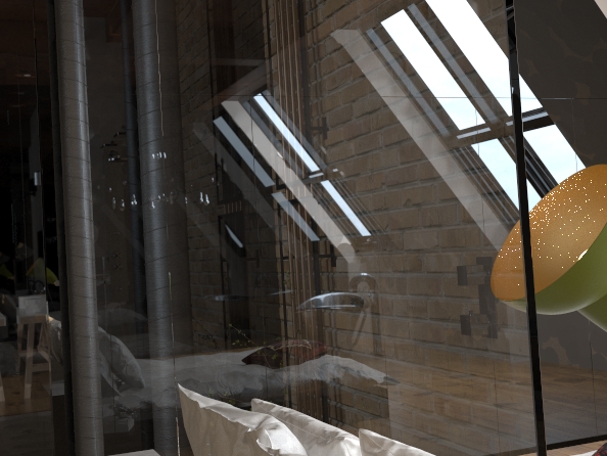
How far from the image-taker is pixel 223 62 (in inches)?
62.7

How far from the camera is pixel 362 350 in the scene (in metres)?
1.09

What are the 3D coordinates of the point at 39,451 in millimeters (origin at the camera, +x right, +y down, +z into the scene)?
(-1185, 1002, 4174)

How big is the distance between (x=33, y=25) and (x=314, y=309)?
3.43m

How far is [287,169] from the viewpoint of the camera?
131cm

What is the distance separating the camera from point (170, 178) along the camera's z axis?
79.9 inches

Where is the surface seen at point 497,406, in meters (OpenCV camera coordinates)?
(0.17, 0.16, 0.82)

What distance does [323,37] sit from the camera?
116cm

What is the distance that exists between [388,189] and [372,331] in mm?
175

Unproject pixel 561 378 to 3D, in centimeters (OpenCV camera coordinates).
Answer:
(148, 87, 518)

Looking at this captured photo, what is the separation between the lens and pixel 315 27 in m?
1.18

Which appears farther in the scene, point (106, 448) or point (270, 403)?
point (106, 448)

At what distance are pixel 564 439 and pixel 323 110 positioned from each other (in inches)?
176

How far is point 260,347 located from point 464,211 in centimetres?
69

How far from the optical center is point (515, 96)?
769mm

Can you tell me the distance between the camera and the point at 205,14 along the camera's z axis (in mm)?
1686

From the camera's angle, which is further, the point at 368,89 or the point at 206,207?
the point at 206,207

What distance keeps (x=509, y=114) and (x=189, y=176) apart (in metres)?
1.16

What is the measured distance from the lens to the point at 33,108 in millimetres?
4225

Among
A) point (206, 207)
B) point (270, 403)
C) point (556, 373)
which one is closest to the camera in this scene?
point (270, 403)

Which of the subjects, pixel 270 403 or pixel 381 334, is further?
pixel 270 403

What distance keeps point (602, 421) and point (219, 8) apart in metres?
4.40

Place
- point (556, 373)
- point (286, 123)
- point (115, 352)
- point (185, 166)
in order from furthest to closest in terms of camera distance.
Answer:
point (556, 373)
point (115, 352)
point (185, 166)
point (286, 123)
